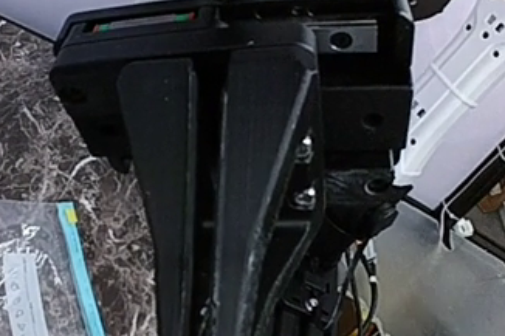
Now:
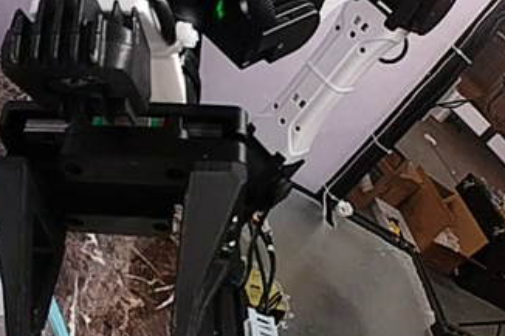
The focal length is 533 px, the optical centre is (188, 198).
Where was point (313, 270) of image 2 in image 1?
[421, 302]
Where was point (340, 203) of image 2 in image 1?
[459, 222]
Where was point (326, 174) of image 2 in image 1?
[445, 189]
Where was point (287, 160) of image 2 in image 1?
[396, 180]
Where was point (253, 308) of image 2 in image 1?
out of view
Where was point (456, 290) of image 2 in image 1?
out of view
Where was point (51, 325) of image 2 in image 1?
out of view
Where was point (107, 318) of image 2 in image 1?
out of view
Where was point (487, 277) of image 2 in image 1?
out of view
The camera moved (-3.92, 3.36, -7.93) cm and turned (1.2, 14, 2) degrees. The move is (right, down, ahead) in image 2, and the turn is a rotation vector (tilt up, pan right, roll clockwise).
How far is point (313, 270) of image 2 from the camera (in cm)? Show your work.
Match in image 1: (421, 302)
Lens distortion: too large to triangulate
Depth by eye ≈ 74.4 cm
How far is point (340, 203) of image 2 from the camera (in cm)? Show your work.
Match in image 1: (459, 222)
Lens distortion: too large to triangulate
Depth by eye ≈ 92.8 cm
